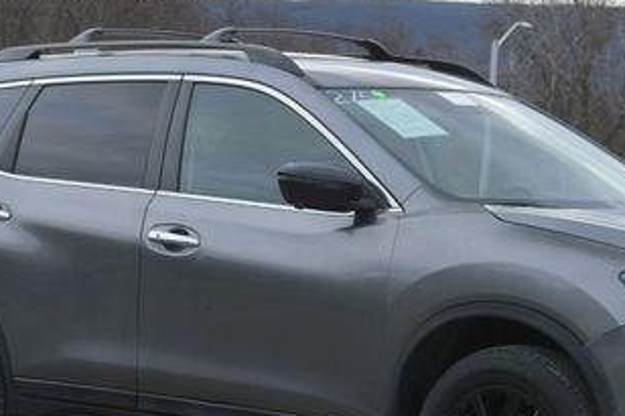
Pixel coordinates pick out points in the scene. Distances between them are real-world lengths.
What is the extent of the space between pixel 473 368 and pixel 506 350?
0.13m

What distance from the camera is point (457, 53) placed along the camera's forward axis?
7400 centimetres

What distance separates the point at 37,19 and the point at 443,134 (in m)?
72.0

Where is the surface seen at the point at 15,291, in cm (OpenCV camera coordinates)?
(-120, 34, 764)

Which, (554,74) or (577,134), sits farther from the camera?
(554,74)

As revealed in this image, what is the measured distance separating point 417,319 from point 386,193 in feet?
1.62

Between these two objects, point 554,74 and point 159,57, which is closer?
point 159,57

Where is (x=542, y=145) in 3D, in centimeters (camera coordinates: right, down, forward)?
(91, -25, 737)

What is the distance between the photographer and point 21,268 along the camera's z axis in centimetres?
762

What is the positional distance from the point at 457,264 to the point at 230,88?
1.39 metres

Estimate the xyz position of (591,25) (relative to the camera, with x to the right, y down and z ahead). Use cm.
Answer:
(1098, -719, 7354)

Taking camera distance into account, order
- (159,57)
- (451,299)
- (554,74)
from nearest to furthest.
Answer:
(451,299)
(159,57)
(554,74)

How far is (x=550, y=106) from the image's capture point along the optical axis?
220 ft

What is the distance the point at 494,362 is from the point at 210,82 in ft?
5.92

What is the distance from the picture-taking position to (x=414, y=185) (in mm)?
6633

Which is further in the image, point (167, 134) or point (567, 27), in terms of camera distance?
point (567, 27)

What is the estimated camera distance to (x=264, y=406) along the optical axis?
6866mm

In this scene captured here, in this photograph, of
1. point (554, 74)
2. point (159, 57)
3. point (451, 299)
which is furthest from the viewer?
point (554, 74)

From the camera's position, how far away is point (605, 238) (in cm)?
617

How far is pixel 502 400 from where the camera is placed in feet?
20.7

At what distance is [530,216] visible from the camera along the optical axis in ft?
21.0

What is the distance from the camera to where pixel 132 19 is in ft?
263

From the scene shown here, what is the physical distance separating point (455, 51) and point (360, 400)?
68.6 metres
